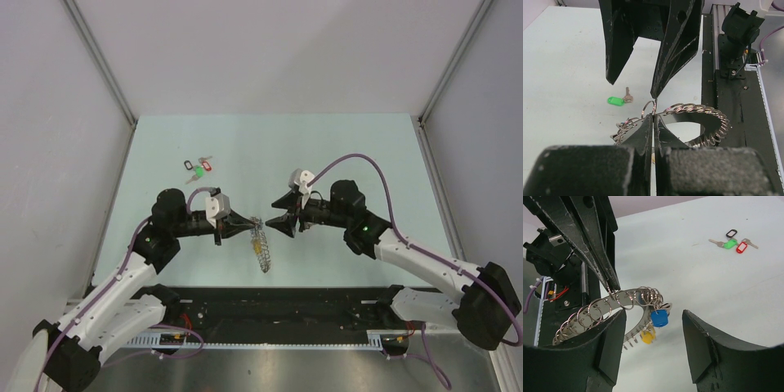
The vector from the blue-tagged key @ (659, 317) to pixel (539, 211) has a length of 15.6 centimeters.
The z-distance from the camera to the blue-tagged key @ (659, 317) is 18.3 centimeters.
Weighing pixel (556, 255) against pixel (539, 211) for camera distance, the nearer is pixel (539, 211).
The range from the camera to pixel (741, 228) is 52.3 centimeters.
